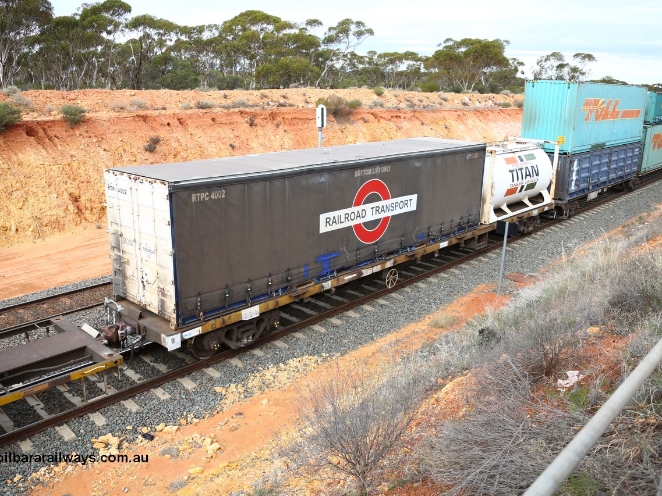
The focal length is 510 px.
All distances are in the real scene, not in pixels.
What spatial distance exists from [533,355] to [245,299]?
16.7ft

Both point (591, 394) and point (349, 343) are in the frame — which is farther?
point (349, 343)

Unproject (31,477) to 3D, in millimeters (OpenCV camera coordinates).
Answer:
(-3884, 2971, 6521)

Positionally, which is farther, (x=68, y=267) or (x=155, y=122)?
(x=155, y=122)

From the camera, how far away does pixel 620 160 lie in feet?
78.9

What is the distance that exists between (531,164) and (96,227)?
16.1 metres

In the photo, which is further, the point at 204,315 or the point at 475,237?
the point at 475,237

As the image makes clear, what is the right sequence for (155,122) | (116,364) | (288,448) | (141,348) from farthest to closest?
(155,122) > (141,348) > (116,364) > (288,448)

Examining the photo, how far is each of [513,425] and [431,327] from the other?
6.43 metres

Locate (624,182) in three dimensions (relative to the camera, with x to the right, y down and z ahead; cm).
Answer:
(1507, -338, 2640)

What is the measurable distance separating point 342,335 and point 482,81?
6554 centimetres

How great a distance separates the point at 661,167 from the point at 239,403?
1195 inches

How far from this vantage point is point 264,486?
579cm

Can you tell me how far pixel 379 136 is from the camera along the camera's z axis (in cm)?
3315

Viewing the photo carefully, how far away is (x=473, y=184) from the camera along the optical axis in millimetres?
14924

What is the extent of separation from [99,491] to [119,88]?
41.3m

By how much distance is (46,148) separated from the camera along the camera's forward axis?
20.0 m

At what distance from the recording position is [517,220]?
17454mm

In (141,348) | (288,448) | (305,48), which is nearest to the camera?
(288,448)

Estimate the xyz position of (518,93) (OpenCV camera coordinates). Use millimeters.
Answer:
(23618, -19529, 64532)

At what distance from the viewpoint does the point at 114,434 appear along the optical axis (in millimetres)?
7377

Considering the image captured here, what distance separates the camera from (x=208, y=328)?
884cm

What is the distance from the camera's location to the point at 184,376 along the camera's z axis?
8.94m
